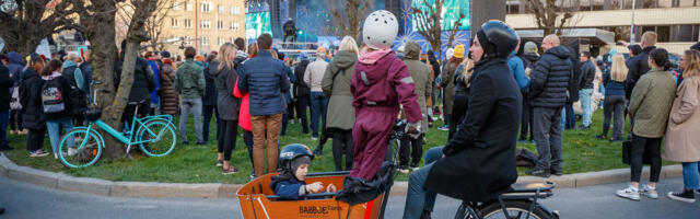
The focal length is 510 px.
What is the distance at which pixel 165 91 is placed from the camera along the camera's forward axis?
11.0 meters

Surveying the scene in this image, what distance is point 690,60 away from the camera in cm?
583

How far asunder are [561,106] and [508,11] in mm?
54374

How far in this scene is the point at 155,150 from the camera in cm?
909

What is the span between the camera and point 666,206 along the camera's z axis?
233 inches

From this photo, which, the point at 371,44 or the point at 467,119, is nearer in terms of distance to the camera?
the point at 467,119

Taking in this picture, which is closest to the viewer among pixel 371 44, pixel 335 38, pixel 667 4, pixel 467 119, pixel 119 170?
pixel 467 119

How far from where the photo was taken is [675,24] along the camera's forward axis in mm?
52531

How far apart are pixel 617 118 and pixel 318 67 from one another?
601 cm

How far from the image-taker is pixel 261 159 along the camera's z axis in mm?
6629

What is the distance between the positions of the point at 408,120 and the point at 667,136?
367 cm

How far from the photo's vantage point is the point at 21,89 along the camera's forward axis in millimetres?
9461

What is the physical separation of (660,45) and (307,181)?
57829mm

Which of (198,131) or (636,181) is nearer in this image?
(636,181)

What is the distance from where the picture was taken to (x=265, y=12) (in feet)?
188

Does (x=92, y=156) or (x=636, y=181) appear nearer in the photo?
(x=636, y=181)

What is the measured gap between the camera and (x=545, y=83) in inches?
273

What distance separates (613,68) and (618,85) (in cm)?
43

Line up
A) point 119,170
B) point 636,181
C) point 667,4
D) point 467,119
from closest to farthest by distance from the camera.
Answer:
point 467,119 < point 636,181 < point 119,170 < point 667,4

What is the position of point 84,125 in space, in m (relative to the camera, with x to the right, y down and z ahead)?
(-5.99, 0.36, 11.55)

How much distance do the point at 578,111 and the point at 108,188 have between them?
35.5 feet

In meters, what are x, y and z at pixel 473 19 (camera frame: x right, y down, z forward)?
(2.38, -1.74, 9.88)

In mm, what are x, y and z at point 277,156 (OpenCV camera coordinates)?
(-959, 613, 6742)
